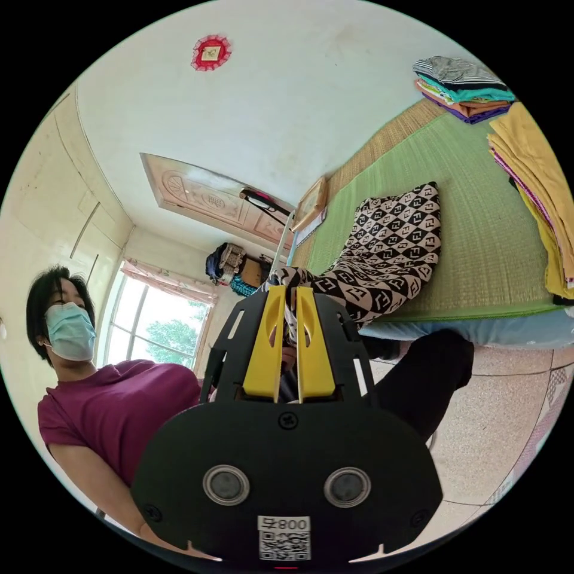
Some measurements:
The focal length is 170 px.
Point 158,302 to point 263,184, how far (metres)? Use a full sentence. The distance from point 158,302 to point 263,184 is 3.37 metres.
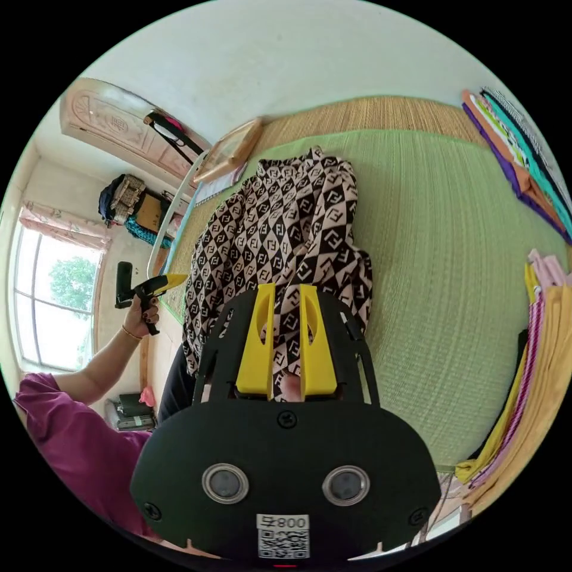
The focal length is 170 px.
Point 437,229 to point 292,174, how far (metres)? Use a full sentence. The distance from point 437,229 to point 292,174 is 0.42 metres.
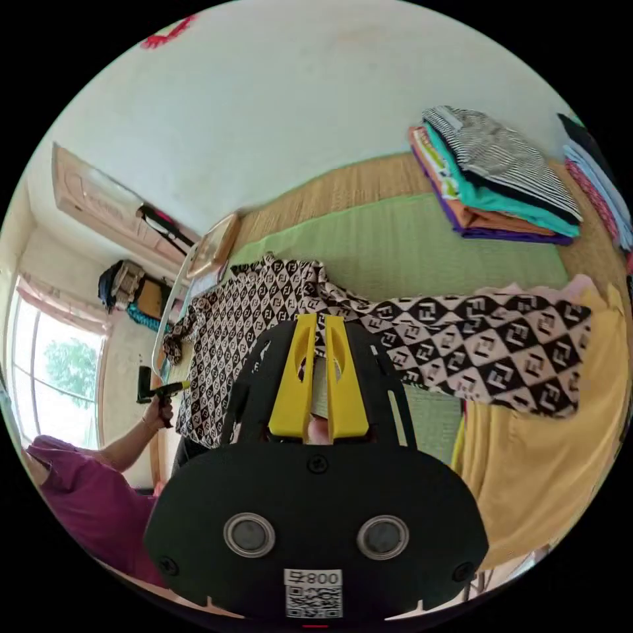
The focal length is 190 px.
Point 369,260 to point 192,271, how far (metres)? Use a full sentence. The distance from point 369,260 to point 192,271 is 1.12 metres.
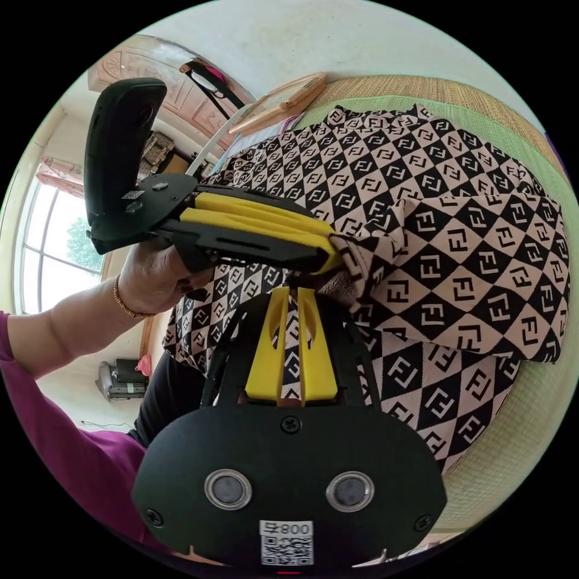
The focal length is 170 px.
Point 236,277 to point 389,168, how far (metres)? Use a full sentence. The distance from point 236,277 to point 389,168 is 0.34 metres.
